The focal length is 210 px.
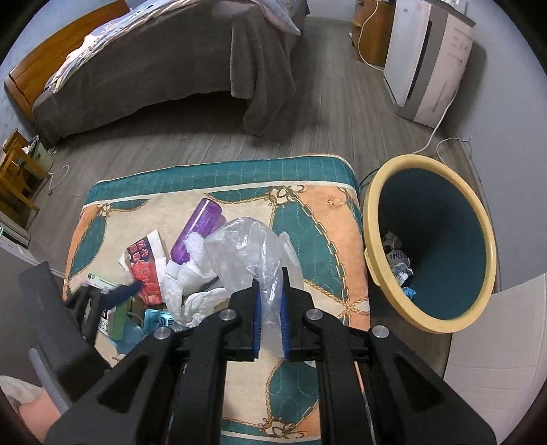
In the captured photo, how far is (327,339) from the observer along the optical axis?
0.063m

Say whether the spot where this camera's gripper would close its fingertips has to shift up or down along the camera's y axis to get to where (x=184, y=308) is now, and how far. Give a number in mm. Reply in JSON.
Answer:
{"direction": "down", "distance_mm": 53}

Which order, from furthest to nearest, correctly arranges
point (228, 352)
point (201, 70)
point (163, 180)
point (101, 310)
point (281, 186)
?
point (201, 70)
point (163, 180)
point (281, 186)
point (101, 310)
point (228, 352)

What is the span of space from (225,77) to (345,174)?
51.1 cm

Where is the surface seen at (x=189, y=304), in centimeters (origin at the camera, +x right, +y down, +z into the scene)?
(-8.5, 8.5, 19.7)

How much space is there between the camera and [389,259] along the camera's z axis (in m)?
0.388

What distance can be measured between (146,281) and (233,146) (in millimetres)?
543

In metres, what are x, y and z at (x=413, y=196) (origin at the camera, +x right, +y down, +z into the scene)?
(0.254, -0.049, 0.311)

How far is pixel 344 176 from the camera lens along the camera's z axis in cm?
28.9

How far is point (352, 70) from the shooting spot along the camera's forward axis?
913mm

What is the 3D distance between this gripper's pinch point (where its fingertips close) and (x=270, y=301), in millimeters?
25

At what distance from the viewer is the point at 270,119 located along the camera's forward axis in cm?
68.7

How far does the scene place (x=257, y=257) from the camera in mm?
114

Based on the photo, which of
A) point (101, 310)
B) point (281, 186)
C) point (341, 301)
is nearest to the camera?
point (101, 310)

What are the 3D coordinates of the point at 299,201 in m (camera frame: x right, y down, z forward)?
(0.037, -0.030, 0.270)

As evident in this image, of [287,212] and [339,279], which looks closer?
[339,279]

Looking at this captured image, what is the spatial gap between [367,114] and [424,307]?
0.737m

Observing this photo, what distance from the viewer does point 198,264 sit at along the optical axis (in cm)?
20.4

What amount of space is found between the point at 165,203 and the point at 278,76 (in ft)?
1.911

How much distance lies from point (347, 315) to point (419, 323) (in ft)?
0.282

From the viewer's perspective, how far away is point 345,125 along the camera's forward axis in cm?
67.8

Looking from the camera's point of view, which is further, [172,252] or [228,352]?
[172,252]

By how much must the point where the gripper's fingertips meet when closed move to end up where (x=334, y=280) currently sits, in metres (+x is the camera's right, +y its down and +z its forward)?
(0.071, 0.027, 0.095)

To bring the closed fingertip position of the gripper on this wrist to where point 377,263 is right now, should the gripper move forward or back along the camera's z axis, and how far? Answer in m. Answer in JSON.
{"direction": "forward", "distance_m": 0.067}

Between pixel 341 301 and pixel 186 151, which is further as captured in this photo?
pixel 186 151

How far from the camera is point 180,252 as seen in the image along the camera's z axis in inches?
9.21

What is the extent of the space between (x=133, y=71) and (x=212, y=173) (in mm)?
699
